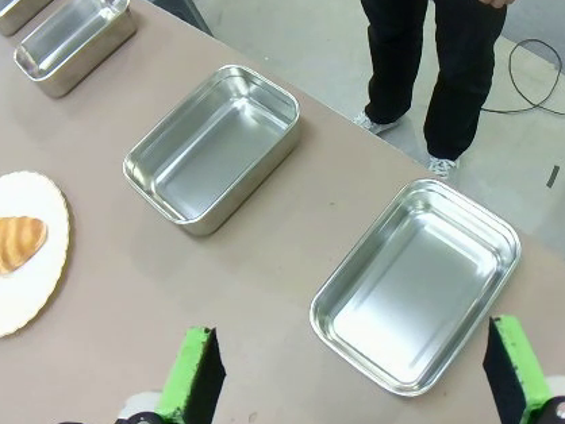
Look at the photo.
Q1. Which is nearest the camera out of the spot at pixel (34, 66) and the spot at pixel (253, 146)?
a. the spot at pixel (34, 66) b. the spot at pixel (253, 146)
A1. b

Q2. Report the depth value at the spot at pixel (303, 78).
a. 177.1 centimetres b. 875.5 centimetres c. 301.7 centimetres d. 513.9 centimetres
A2. a

Q3. If I'm looking through this camera, how far away is the spot at pixel (25, 24)?
a. 197.0 centimetres b. 123.1 centimetres c. 315.1 centimetres d. 76.9 centimetres
A3. d

Q4. What's the camera depth reading for the spot at pixel (329, 226)?
a. 23.2 centimetres b. 15.7 centimetres c. 50.5 centimetres d. 34.2 centimetres
A4. c

